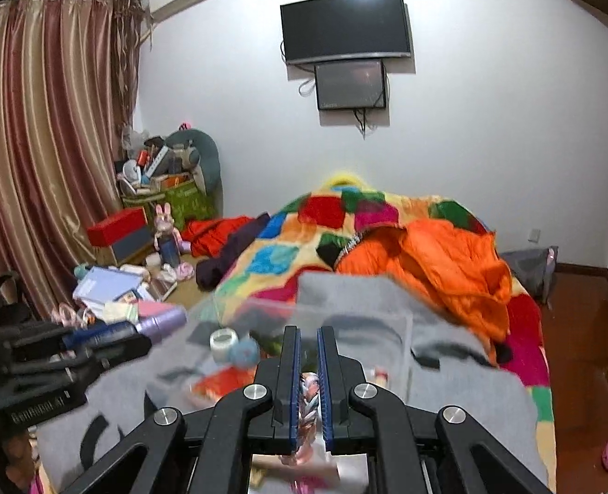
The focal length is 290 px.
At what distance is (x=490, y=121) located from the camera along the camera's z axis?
1294 millimetres

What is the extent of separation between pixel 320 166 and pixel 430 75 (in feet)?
2.959

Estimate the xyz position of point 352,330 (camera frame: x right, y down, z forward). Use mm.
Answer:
(57, 96, 320)

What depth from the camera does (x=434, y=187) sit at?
1.597 meters

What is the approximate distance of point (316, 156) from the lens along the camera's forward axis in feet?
5.736

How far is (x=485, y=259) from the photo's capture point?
0.551 meters

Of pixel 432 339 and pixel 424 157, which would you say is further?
pixel 424 157

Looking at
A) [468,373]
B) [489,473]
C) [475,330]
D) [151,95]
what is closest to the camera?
[489,473]

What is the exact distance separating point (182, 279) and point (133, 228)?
1.301 ft

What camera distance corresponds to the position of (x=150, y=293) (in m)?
0.887

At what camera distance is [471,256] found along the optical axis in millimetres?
578

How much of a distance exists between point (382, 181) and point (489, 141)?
0.732 m

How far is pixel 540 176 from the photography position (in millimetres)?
1299

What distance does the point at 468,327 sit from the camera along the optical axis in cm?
41.5

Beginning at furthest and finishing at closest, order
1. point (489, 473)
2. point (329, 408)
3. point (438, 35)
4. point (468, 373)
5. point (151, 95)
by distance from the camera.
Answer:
point (151, 95) > point (438, 35) > point (468, 373) > point (329, 408) > point (489, 473)

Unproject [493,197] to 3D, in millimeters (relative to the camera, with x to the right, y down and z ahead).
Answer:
(1174, -323, 1480)

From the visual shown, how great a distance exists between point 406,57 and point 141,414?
1.831 m

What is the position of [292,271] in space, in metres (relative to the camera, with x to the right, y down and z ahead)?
(-0.028, 0.060, 0.720)

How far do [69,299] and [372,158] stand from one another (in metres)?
2.184

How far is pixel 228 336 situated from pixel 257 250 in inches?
19.77

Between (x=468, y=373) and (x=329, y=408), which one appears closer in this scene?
(x=329, y=408)

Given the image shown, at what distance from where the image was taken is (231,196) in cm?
204.7

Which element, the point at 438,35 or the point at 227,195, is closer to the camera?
the point at 438,35
